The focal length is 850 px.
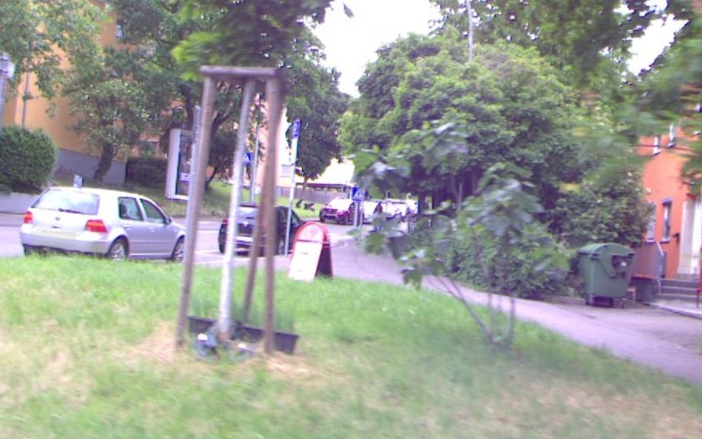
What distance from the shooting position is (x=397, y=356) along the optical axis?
25.6 feet

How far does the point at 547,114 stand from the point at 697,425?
561 inches

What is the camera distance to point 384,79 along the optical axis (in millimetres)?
24875

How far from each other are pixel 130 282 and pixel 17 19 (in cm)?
2107

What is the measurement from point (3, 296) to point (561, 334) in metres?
7.10

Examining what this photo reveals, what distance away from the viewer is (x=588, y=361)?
8.99m

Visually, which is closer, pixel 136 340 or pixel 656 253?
pixel 136 340

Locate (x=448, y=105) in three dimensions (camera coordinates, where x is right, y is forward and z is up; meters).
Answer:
(2.38, 20.26, 2.65)

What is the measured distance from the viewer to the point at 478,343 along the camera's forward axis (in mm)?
8822

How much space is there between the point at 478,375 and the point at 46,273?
273 inches

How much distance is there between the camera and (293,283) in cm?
1296

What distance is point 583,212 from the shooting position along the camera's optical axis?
66.9 feet

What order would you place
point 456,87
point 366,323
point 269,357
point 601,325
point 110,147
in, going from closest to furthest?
point 269,357
point 366,323
point 601,325
point 456,87
point 110,147

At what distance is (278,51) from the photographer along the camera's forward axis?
7.20 meters

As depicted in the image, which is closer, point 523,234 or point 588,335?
point 523,234

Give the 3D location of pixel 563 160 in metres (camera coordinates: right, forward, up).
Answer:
(5.25, 20.48, 1.40)

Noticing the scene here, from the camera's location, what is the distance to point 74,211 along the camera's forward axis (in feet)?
51.1

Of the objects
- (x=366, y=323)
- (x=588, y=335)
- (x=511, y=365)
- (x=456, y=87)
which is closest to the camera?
(x=511, y=365)

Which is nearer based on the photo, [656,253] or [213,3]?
[213,3]

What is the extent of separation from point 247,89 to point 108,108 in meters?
37.9

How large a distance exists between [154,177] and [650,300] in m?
34.9

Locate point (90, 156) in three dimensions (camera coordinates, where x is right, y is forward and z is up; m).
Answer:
(-14.46, 49.30, 3.39)

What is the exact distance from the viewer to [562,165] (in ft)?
67.6
